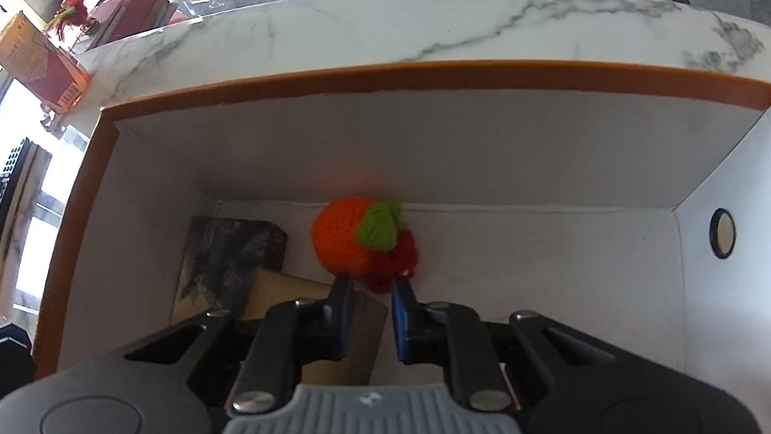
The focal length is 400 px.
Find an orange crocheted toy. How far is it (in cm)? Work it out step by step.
Pixel: (360, 239)
Endpoints: (313, 245), (415, 245)
Size in the image = 415 - 313 = 102 px
Real size ≈ 4.9 cm
Distance = focal length × real size / size in the image = 400 × 4.9 / 102 = 19.2 cm
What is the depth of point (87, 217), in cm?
15.4
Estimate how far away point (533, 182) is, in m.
0.177
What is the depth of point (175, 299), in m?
0.210
